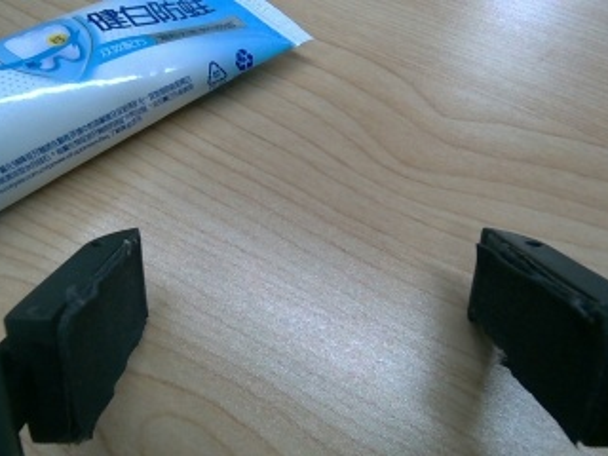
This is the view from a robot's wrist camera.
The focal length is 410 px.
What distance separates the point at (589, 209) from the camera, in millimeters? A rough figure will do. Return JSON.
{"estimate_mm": 124}
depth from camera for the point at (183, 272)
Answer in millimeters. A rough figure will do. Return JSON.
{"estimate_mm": 107}
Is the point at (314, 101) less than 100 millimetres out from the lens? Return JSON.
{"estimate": false}
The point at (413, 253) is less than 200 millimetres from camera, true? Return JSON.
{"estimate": true}
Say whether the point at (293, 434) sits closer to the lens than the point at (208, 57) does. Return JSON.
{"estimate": true}
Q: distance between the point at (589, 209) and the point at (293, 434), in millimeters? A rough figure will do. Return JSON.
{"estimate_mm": 103}
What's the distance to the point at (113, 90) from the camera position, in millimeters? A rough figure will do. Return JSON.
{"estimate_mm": 108}
